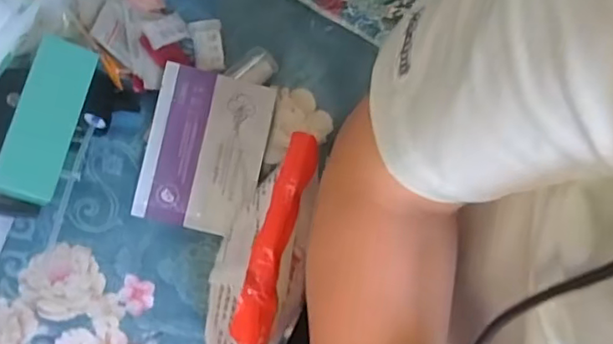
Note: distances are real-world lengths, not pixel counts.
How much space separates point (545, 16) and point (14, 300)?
48.1cm

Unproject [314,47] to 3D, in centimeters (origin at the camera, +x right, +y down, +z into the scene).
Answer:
(0.5, -13.0, 60.6)

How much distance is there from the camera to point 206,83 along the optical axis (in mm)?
551

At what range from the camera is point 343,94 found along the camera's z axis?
0.596 metres

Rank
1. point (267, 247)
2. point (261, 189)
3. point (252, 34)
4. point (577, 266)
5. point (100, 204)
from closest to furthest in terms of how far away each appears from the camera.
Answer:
point (577, 266)
point (267, 247)
point (261, 189)
point (100, 204)
point (252, 34)

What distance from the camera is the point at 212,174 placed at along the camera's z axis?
1.789ft

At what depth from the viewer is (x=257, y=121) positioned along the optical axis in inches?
22.31

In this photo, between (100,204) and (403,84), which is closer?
(403,84)

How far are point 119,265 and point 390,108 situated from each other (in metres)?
0.339

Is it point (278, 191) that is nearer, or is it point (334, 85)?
point (278, 191)

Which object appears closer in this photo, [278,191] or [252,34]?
[278,191]

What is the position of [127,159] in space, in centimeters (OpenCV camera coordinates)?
(-17.8, -1.3, 55.2)

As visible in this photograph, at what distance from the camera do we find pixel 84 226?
52.3cm

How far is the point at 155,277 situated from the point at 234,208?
0.100 m

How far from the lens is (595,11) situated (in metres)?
0.175

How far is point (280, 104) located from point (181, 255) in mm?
177

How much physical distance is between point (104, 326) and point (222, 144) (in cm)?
19.8

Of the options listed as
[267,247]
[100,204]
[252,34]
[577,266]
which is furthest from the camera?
[252,34]

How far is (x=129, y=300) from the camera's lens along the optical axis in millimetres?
516

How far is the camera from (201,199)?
1.808 ft

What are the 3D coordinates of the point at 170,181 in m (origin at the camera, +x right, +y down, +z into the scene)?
(-0.132, 0.009, 0.543)

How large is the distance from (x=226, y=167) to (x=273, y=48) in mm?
136

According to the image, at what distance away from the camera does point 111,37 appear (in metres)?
0.532
